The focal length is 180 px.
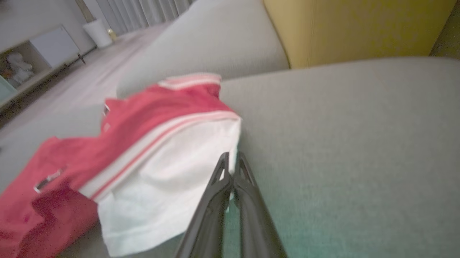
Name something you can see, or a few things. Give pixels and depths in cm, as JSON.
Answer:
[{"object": "white sleeve", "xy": [172, 172], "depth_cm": 14.2}, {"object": "grey seat", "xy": [215, 39], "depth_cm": 57.7}]

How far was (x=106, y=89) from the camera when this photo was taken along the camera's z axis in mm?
1509

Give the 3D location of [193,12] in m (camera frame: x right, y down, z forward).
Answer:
(-0.226, -0.789, 1.046)

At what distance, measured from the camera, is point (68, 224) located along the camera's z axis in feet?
0.477

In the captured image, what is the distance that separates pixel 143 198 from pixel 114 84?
1776 millimetres

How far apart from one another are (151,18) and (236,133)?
4.093m

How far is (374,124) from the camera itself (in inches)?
7.57

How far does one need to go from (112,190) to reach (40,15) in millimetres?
3532

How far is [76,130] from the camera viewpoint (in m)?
0.320

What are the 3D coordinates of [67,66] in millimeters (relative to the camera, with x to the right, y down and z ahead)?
(-2307, -1105, 2409)

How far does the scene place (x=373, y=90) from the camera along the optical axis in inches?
9.24

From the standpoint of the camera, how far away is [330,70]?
30.0cm

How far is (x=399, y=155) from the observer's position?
0.162 metres

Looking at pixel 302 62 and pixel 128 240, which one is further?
pixel 302 62

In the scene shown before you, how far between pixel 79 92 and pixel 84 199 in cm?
204.0

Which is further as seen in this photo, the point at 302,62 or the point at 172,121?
the point at 302,62

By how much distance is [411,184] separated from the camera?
142 mm

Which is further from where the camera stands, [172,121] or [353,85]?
[353,85]
